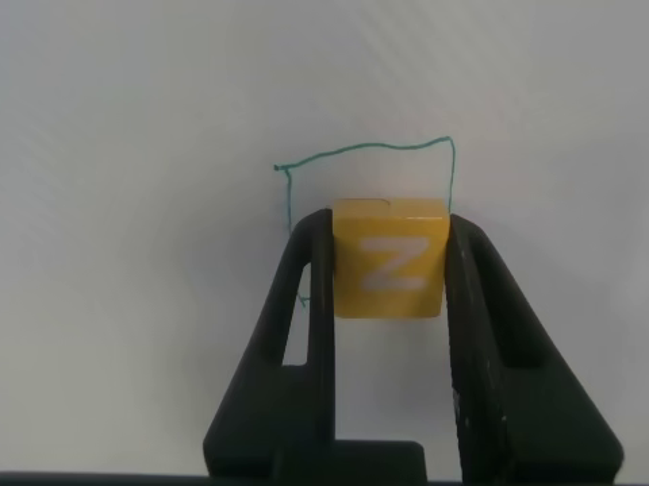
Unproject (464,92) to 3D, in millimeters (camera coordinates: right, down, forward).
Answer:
(38, -40, 116)

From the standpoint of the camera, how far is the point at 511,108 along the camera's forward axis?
11.7 centimetres

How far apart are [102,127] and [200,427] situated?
0.113 m

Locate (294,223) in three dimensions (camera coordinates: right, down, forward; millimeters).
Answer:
(-9, -6, 133)

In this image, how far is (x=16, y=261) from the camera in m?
0.138

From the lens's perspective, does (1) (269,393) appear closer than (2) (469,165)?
Yes

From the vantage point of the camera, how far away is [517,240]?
0.441 feet

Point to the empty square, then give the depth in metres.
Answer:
[369,182], 0.127 metres

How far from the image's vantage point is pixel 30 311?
14.6 cm

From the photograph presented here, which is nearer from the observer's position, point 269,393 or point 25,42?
point 269,393

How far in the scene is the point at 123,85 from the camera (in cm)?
11.6

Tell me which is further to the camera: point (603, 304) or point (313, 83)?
point (603, 304)

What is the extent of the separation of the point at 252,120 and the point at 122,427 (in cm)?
12.7

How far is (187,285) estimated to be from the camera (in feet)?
0.465

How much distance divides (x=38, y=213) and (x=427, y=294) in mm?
114

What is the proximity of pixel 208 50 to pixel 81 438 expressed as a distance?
0.150m

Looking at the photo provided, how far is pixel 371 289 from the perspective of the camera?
121 mm

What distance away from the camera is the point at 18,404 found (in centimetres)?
16.3
